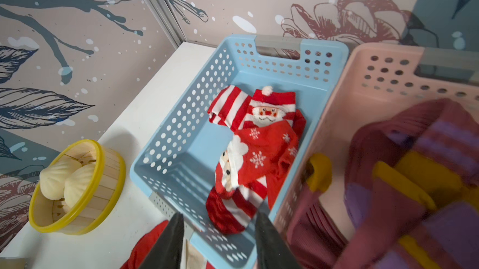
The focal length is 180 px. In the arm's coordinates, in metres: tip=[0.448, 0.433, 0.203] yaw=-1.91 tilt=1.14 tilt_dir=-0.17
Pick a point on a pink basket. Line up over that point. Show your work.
Pink basket: at (379, 87)
Where the gripper would land: (266, 248)
Offset right in the image ~ 0.190 m
Offset up in the image ~ 0.176 m
Image right, in the arm's axes = (cos(yaw), sin(yaw)) = (cos(-1.91), sin(-1.91)) = (-0.333, -0.943)
Image up, in the arm's axes = (-sin(yaw), cos(yaw)) = (0.943, -0.333)
Move = offset right * image right + offset up * image up = 0.190 * (-0.333, -0.943) + 0.176 * (0.943, -0.333) = (0.103, -0.238) m
Goal = tip + move = (0.448, 0.433) + (0.103, -0.238) = (0.551, 0.195) m
Distance to move = sqrt(0.103**2 + (-0.238)**2) = 0.259 m
Lined up before the move (within 0.02 m)? 0.259 >= 0.02, so no
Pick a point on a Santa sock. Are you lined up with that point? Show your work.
Santa sock: at (228, 109)
Where the gripper would land: (266, 248)
Offset right in the image ~ -0.036 m
Offset up in the image ~ 0.199 m
Image right, in the arm's axes = (cos(yaw), sin(yaw)) = (cos(-1.91), sin(-1.91)) = (-0.333, -0.943)
Image up, in the arm's axes = (-sin(yaw), cos(yaw)) = (0.943, -0.333)
Move = offset right * image right + offset up * image up = -0.036 * (-0.333, -0.943) + 0.199 * (0.943, -0.333) = (0.200, -0.032) m
Goal = tip + move = (0.448, 0.433) + (0.200, -0.032) = (0.648, 0.401) m
Distance to move = sqrt(0.200**2 + (-0.032)**2) = 0.203 m
Lined up (within 0.02 m)? 0.203 >= 0.02, so no
